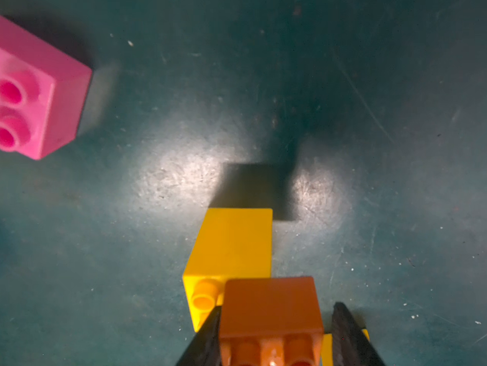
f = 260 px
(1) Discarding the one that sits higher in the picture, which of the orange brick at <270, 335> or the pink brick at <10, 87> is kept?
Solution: the orange brick
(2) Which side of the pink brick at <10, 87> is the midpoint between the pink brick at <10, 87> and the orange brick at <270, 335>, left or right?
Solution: right
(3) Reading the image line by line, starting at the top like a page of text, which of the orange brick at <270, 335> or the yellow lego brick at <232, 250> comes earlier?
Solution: the yellow lego brick
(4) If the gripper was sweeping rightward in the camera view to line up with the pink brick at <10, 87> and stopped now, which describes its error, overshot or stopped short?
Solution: overshot
